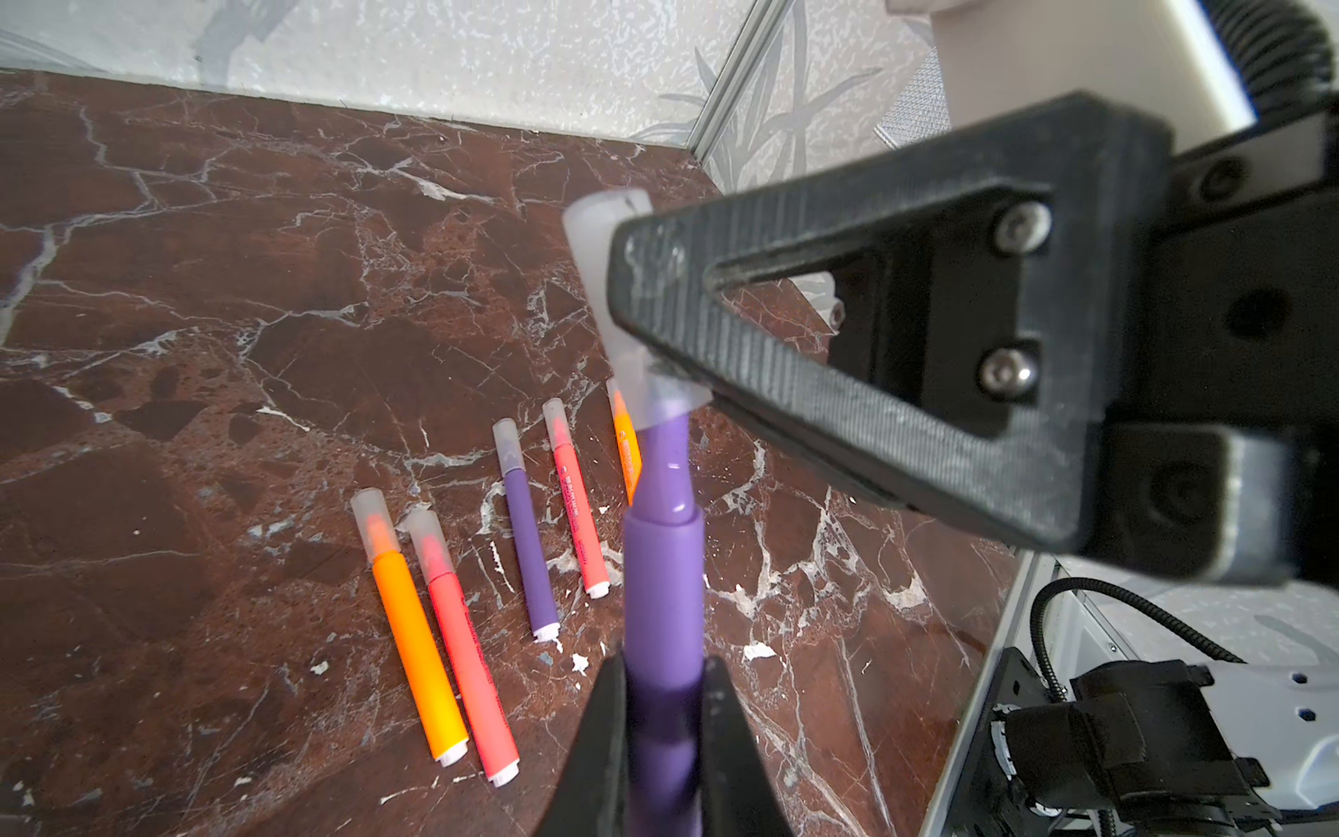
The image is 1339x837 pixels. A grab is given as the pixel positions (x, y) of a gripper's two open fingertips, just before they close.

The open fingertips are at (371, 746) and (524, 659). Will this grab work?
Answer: Yes

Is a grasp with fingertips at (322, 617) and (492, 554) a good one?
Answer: Yes

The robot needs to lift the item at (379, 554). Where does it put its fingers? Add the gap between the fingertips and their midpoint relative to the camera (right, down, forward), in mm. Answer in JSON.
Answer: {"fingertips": [[355, 673], [495, 588]], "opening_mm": 73, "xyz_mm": [-124, 104, 249]}

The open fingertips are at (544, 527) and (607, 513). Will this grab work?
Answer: Yes

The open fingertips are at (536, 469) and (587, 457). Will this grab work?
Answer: Yes

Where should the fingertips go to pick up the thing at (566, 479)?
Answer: [[546, 497], [593, 491]]

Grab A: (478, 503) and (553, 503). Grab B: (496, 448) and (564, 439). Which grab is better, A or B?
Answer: A

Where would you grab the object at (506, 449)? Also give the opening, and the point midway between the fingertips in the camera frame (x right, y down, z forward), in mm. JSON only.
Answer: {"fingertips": [[492, 529], [547, 520]], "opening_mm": 36, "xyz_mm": [-93, 64, 299]}

